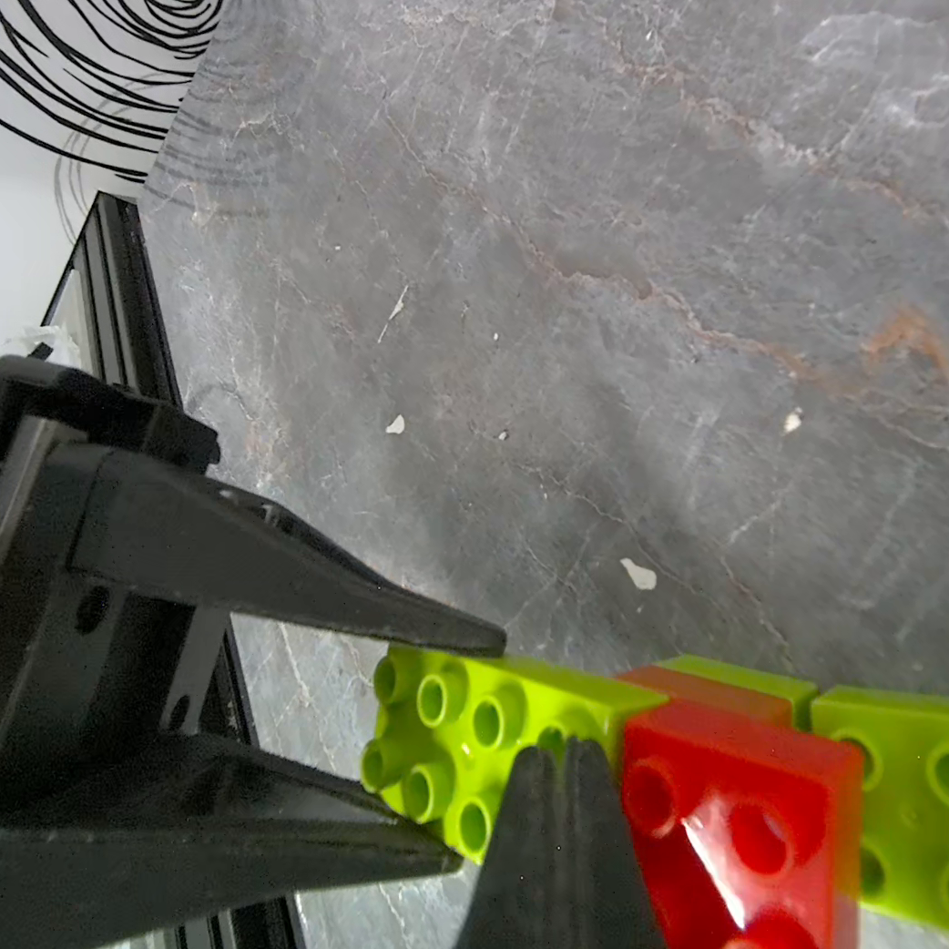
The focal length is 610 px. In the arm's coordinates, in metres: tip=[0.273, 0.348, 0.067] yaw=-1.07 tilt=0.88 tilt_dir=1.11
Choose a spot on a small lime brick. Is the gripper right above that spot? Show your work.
Small lime brick: at (948, 870)
Where the gripper would land: (714, 705)
Gap right in the image ≈ 0.047 m
Gap up in the image ≈ -0.013 m
Image right, in the arm's axes = (cos(yaw), sin(yaw)) = (cos(-1.07), sin(-1.07)) = (0.480, -0.877)
Image up, in the arm's axes = (-sin(yaw), cos(yaw)) = (0.877, 0.480)
Move = gap right × image right + gap up × image up = 0.047 × (0.480, -0.877) + (-0.013) × (0.877, 0.480) = (0.011, -0.047) m
Target = tip + move = (0.273, 0.348) + (0.011, -0.047) = (0.284, 0.301) m
Distance to move = √(0.011² + (-0.047)²) = 0.048 m
Lined up (within 0.02 m)? 0.048 ≥ 0.02, so no
